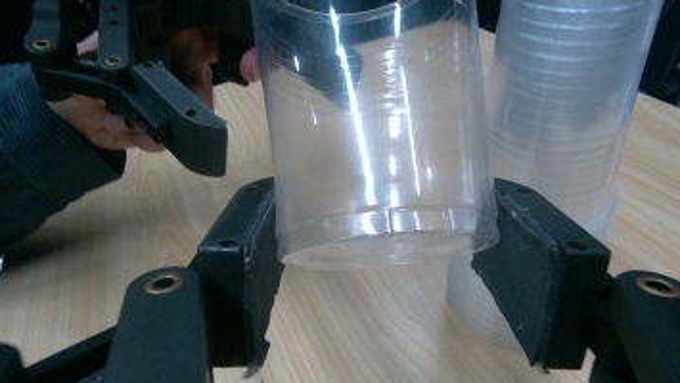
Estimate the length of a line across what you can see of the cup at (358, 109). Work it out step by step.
Physical size ≈ 4.5 cm
Edges: (269, 119), (483, 97)
Size in pixels = √((483 - 269)² + (119 - 97)²) = 215 px
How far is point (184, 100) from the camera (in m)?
0.131
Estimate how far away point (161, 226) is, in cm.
34.0
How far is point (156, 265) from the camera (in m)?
0.308
